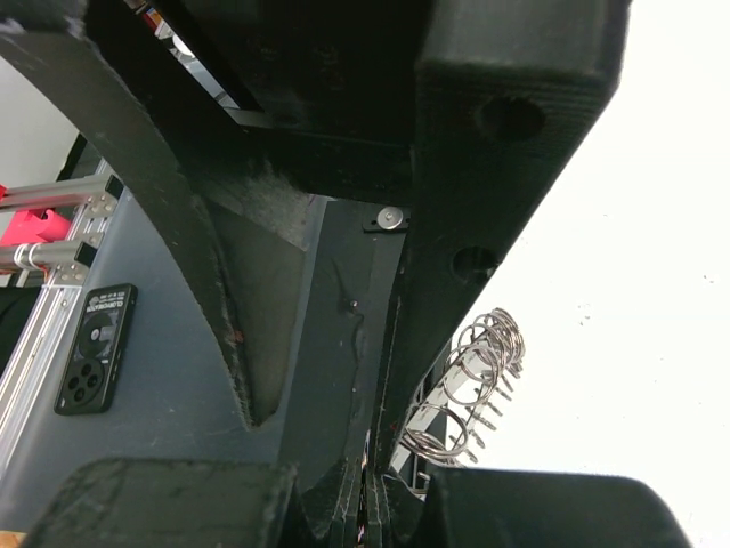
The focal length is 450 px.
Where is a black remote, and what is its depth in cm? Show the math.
Pixel: (95, 359)
Edge pixels: (80, 414), (116, 285)
Size in pixels = sqrt((116 - 80)^2 + (414 - 285)^2) = 134 px
Physical size ≈ 16.4 cm
Depth = focal length * physical size / size in pixels = 450 * 16.4 / 134 = 55.1 cm
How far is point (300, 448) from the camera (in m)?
0.428
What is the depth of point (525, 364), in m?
0.392
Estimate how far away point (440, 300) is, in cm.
8.7
